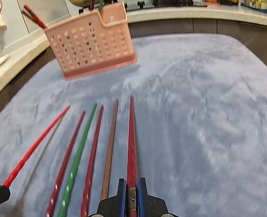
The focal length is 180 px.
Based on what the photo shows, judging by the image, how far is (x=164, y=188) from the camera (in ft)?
0.526

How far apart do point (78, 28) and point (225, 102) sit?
31.6cm

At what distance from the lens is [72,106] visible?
1.035 ft

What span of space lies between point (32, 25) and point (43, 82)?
0.619m

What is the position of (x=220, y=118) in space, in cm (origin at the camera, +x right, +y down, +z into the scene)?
(11.7, 1.0, 21.8)

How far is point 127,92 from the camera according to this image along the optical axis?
31.0 cm

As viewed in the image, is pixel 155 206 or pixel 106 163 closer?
pixel 155 206

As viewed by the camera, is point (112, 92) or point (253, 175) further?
point (112, 92)

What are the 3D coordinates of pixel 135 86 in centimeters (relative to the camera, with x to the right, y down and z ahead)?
(0.4, -3.9, 31.8)

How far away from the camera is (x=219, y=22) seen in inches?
27.46

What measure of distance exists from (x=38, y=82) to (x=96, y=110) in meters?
0.300

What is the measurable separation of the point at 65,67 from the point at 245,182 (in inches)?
16.77

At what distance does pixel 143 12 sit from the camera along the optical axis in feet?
2.341

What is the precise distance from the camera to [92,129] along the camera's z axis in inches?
9.93

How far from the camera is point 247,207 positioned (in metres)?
0.122

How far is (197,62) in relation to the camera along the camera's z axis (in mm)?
357

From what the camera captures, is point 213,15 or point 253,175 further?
point 213,15
